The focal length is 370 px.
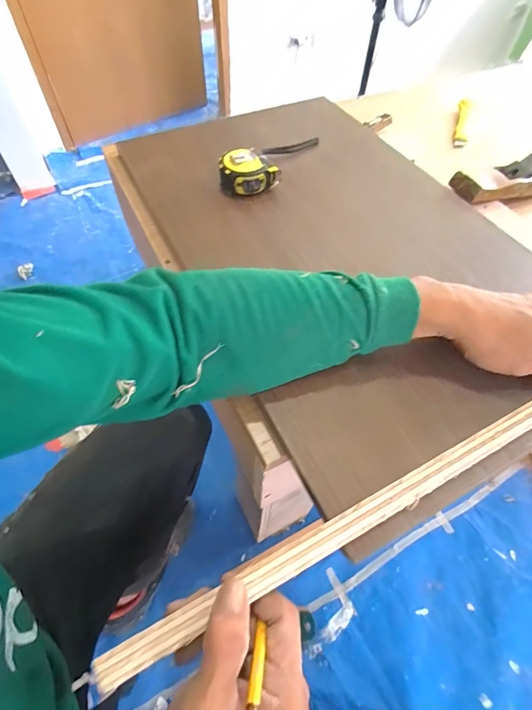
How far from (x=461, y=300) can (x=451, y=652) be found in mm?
806

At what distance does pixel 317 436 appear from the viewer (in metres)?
0.323

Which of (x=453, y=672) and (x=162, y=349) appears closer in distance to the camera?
(x=162, y=349)

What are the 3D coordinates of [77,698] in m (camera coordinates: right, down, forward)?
(-0.210, 0.383, 0.410)

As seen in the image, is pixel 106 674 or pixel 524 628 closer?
pixel 106 674

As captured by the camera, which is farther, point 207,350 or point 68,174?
point 68,174

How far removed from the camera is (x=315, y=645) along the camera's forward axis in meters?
0.752

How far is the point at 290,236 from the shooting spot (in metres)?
0.505

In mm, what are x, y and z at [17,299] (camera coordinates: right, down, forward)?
(-154, -34, 229)

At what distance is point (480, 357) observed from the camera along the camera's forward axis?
1.080 feet

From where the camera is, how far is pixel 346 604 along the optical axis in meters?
0.790

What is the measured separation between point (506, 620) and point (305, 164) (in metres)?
0.983

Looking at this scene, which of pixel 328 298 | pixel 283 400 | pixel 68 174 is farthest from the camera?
pixel 68 174

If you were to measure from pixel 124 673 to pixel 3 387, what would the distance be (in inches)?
7.33

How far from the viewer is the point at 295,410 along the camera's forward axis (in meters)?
0.335

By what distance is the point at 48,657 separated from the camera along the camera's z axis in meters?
0.385

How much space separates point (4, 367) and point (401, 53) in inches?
82.39

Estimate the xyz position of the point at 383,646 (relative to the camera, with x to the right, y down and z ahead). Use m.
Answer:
(0.240, 0.595, 0.753)

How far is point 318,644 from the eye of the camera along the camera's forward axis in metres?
0.754

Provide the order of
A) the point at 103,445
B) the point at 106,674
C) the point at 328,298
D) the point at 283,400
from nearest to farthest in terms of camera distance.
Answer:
the point at 106,674
the point at 328,298
the point at 283,400
the point at 103,445

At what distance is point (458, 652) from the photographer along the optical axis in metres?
0.746

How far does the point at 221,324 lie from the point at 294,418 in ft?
0.362

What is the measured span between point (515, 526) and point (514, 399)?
2.500ft
